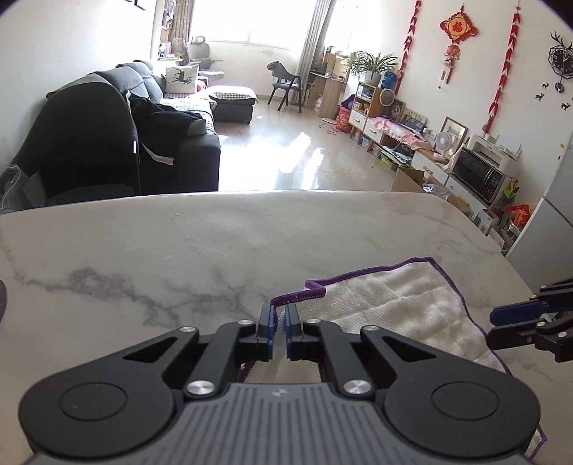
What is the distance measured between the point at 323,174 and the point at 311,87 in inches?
107.80

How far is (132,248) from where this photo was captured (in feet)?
0.77

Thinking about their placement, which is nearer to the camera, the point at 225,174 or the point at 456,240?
the point at 456,240

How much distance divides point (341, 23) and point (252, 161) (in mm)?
3473

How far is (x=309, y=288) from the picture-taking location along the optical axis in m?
0.24

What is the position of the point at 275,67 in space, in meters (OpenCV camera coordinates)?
(-0.068, -2.772, 3.438)

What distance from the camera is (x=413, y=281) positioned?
0.27m

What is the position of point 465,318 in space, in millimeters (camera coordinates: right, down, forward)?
(208, 81, 238)

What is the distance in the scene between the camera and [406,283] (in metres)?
0.27

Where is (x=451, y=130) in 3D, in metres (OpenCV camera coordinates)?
(1.665, -1.133, 2.002)

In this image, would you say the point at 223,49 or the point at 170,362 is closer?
the point at 170,362

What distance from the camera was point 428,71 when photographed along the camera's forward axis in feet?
6.79

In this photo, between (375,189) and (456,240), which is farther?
(375,189)

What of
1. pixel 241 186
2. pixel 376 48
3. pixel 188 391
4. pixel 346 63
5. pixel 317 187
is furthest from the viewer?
pixel 346 63

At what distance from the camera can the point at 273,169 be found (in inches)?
82.96

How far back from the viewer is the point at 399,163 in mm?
2356

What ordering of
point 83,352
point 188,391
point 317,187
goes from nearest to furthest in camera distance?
1. point 188,391
2. point 83,352
3. point 317,187

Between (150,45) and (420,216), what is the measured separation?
3811mm

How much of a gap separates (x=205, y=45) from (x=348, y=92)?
8.014ft

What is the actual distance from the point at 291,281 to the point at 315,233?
8.2 cm

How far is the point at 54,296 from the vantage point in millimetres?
172

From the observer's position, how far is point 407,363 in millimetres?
66

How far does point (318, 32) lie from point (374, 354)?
16.461 ft
